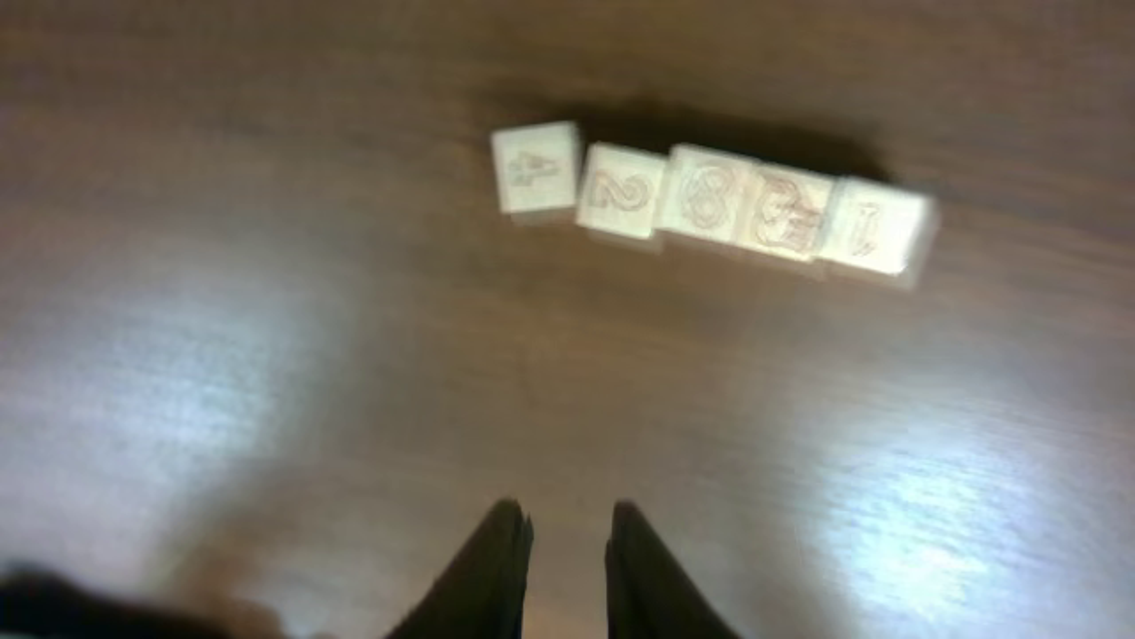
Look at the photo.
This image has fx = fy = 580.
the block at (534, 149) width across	0.03 meters
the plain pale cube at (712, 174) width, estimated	0.03 meters
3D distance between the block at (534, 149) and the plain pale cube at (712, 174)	0.07 meters
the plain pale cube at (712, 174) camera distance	0.21 meters
